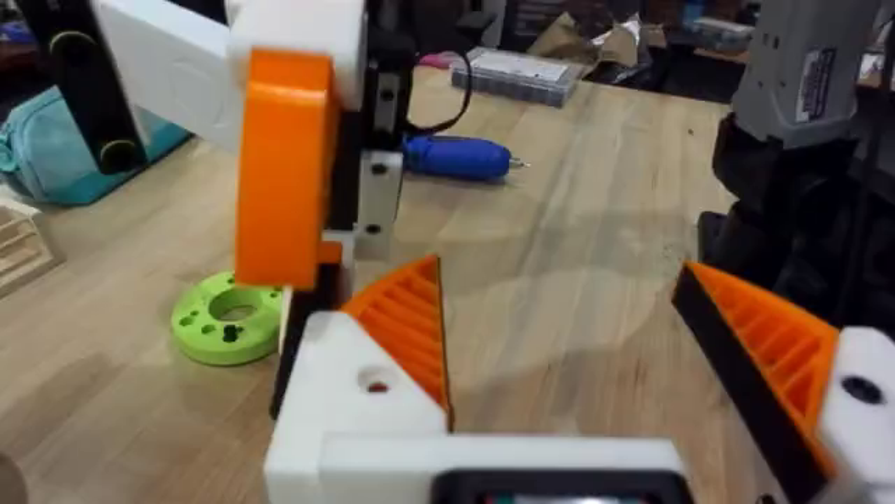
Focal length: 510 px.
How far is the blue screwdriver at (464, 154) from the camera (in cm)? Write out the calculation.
Real span ≈ 4.7 cm
Opposite edges: (462, 179), (467, 137)
Apparent span = √((467 - 462)² + (179 - 137)²) = 42 px
Distance = focal length × real span / apparent span = 510 × 4.7 / 42 = 57.1 cm
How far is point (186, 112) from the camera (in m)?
0.242
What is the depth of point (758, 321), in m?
0.137
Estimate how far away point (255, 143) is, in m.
0.118
